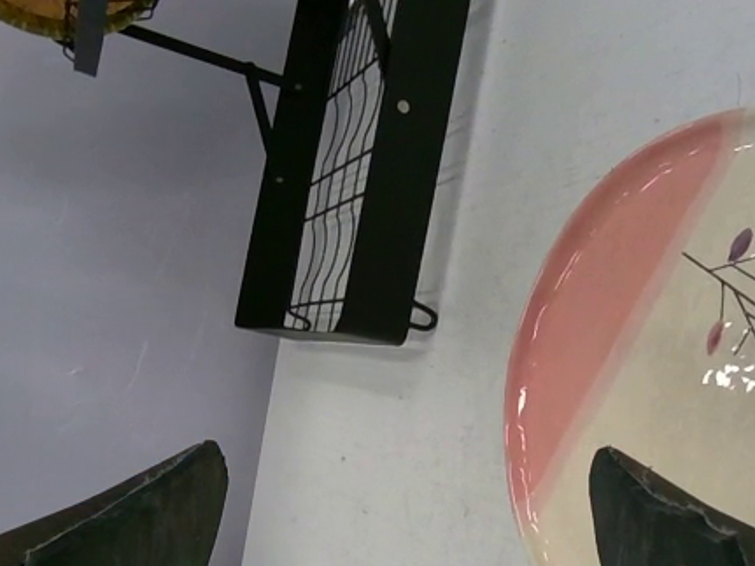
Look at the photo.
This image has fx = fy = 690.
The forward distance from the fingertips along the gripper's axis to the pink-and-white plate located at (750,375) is 6.7 cm.
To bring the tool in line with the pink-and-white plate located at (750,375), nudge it right.
